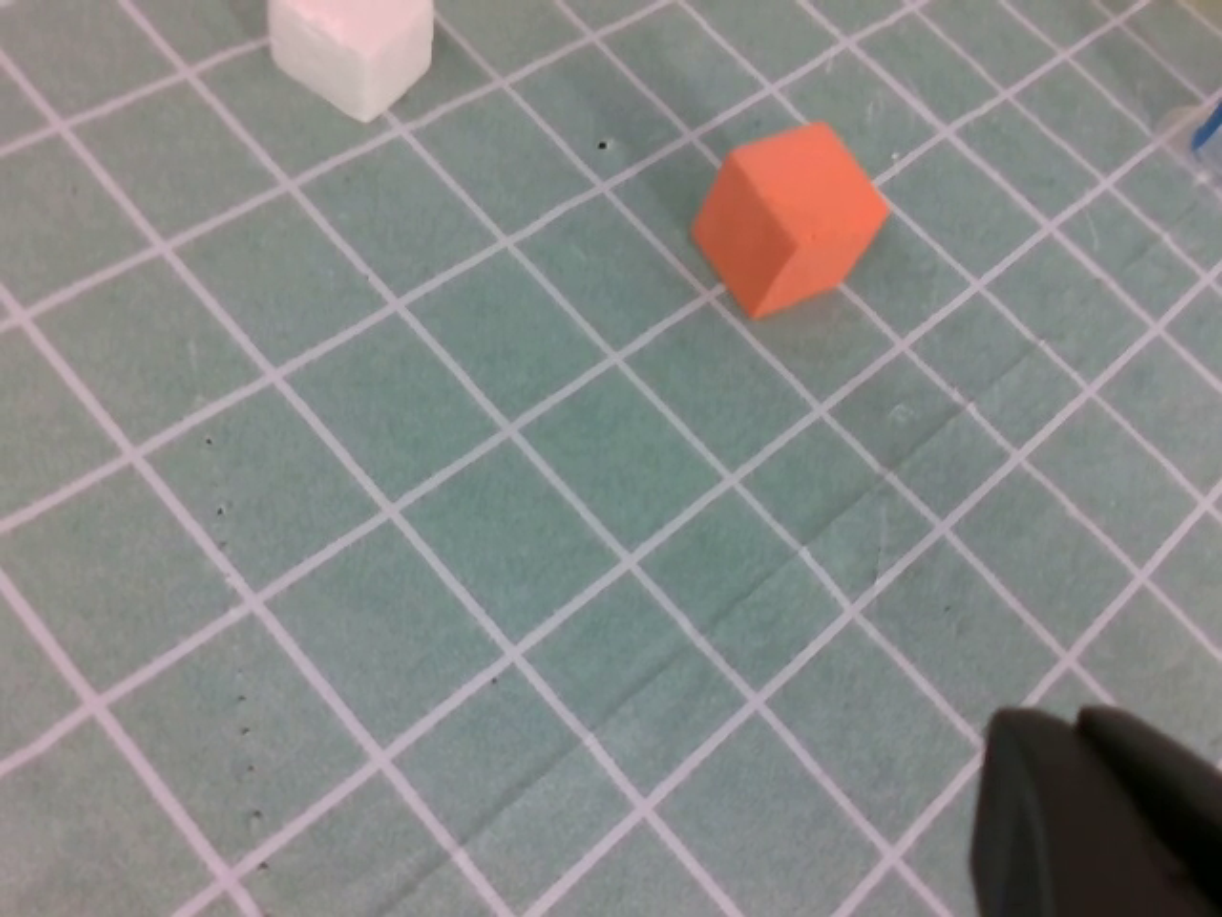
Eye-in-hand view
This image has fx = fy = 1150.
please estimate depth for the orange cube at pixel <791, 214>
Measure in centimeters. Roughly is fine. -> About 32 centimeters.
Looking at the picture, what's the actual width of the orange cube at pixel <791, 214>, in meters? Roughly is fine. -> About 0.05 meters.
